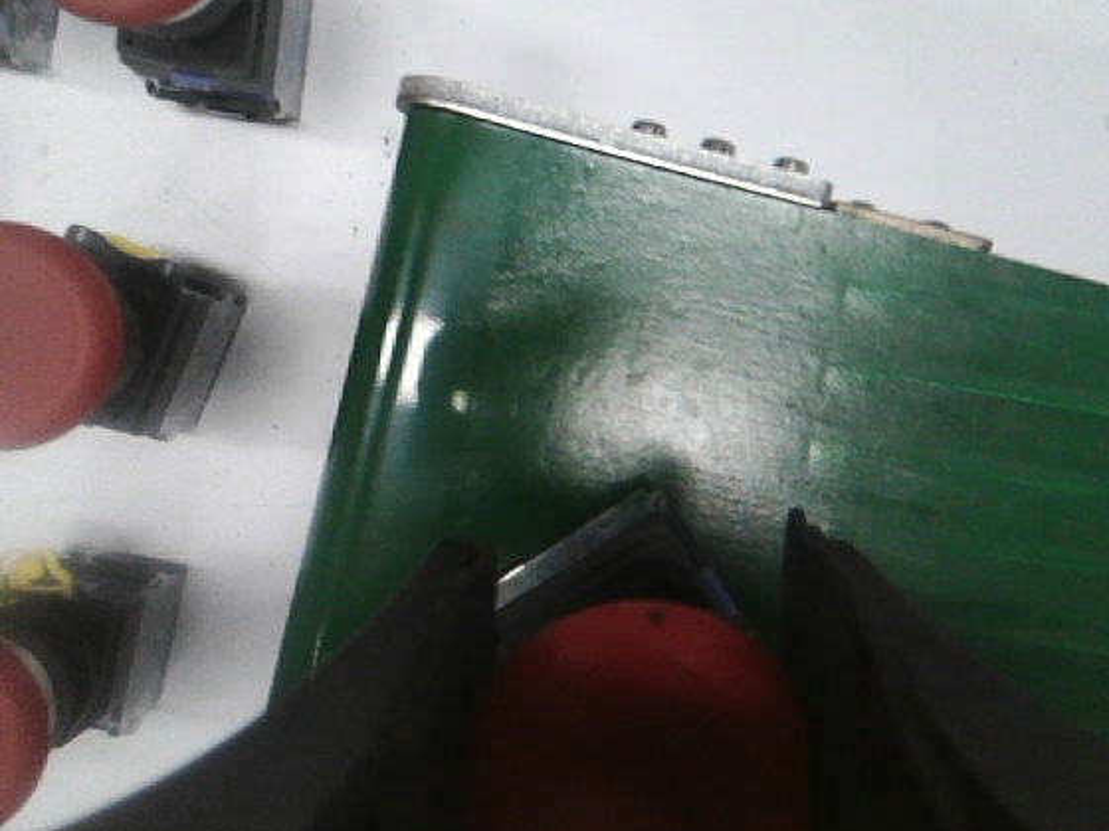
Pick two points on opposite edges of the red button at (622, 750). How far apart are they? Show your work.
True span ≈ 3.8 cm
Edges: (472, 750), (805, 750)
Apparent span = 805 − 472 = 333 px
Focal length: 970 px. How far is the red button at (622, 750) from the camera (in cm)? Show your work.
Depth = focal length × true span ÷ apparent span = 970 × 3.8 ÷ 333 = 11.1 cm
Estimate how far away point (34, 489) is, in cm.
23.7
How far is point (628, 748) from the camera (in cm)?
10.8
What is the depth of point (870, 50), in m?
0.254
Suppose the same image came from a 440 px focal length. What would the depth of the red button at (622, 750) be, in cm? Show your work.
Depth = focal length × true span ÷ apparent span = 440 × 3.8 ÷ 333 = 5.0 cm
